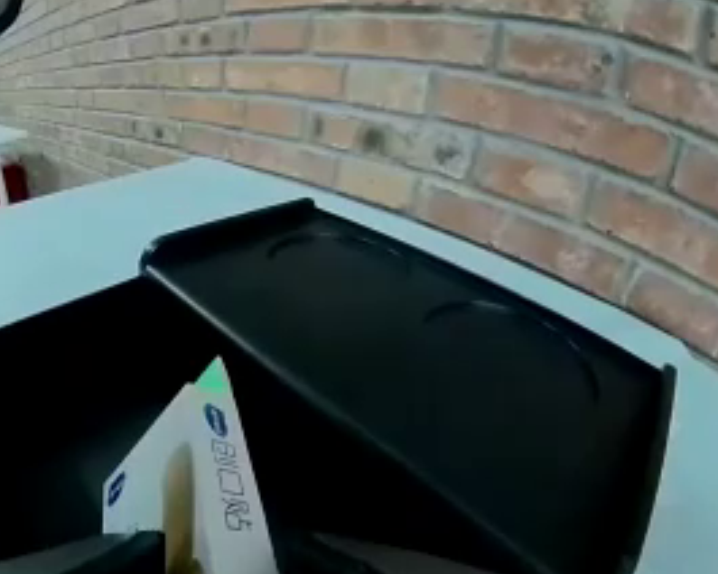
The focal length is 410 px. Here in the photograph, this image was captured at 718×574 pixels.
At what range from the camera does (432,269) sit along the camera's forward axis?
0.24 meters

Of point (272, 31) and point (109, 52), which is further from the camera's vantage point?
point (109, 52)

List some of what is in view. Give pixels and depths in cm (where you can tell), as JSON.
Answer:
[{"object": "bandage box", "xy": [199, 553]}, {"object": "black box", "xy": [66, 410], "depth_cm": 17.8}]

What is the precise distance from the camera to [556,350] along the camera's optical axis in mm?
192

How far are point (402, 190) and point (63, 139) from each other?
1.16 meters

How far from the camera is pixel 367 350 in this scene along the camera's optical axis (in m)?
0.17

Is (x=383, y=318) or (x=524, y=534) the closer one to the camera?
(x=524, y=534)

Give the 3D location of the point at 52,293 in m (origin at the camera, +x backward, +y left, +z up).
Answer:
(-0.269, 0.243, -0.001)

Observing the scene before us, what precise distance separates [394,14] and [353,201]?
228 mm

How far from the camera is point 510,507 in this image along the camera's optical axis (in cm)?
11.8

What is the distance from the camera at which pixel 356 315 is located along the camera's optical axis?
0.19 m

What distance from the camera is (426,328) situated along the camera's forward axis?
189mm

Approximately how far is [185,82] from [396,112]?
41.7 centimetres

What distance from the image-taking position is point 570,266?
1.383ft

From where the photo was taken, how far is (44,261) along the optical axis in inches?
12.20

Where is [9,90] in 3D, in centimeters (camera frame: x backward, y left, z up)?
(-126.3, 141.1, 91.2)

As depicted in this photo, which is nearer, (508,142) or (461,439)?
(461,439)

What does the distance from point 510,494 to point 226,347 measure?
0.389 feet
